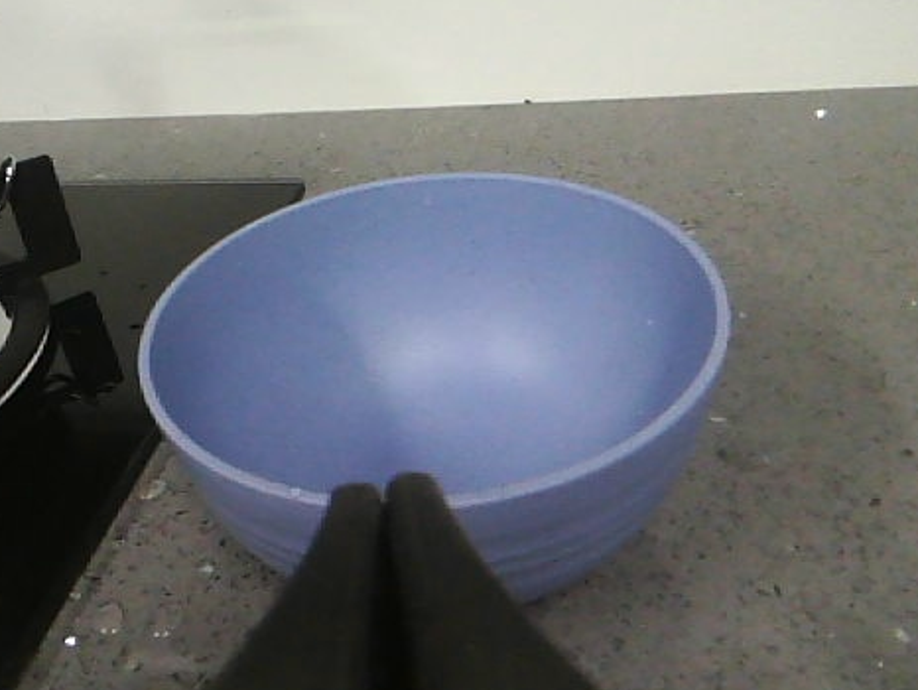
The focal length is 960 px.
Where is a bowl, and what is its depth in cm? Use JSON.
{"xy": [428, 369], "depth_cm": 31.9}
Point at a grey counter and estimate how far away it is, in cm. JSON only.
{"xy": [855, 430], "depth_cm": 29.4}
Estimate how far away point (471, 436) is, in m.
0.298
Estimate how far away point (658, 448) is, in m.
0.202
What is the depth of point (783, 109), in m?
0.491
